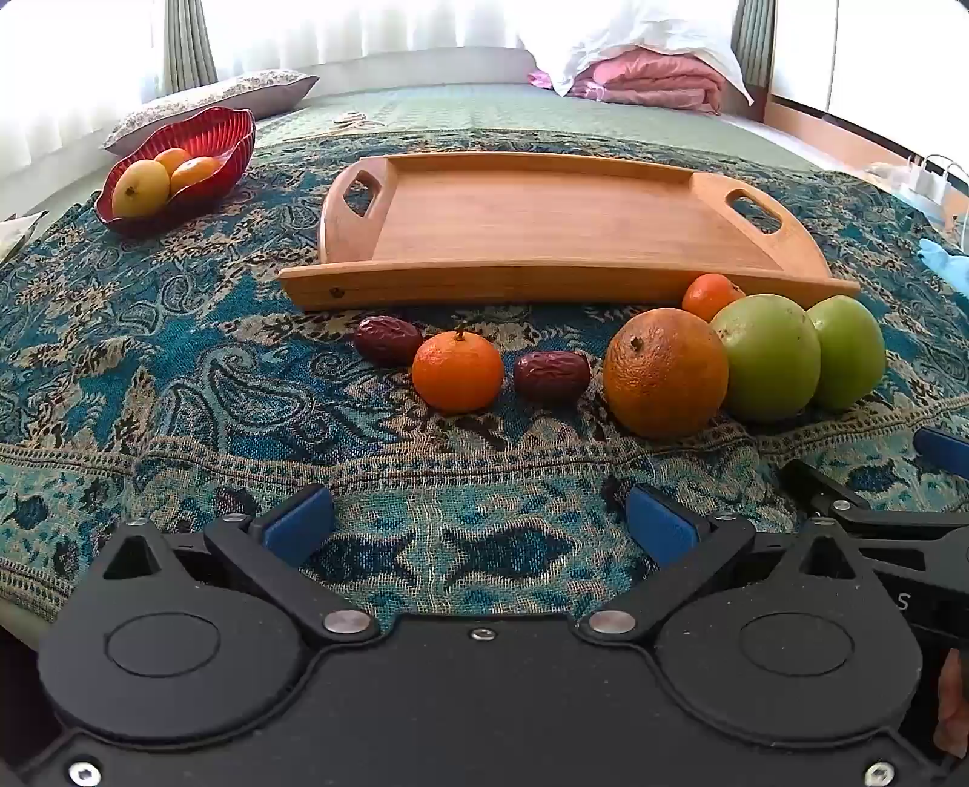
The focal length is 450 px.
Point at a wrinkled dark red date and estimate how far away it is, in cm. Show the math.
Pixel: (388, 341)
Opposite edges: (374, 363), (399, 318)
Size in the image = √((399 - 374)² + (363 - 318)²) = 51 px
Real size ≈ 2.2 cm
Depth = focal length × real size / size in the image = 450 × 2.2 / 51 = 19.4 cm
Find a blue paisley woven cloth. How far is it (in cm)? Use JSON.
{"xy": [182, 364], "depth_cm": 19.0}
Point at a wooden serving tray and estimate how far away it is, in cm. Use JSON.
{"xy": [545, 212], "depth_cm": 33.2}
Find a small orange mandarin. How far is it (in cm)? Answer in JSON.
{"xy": [458, 373], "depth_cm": 17.2}
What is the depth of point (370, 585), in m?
0.123
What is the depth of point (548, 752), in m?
0.037
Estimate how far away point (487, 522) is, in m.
0.142
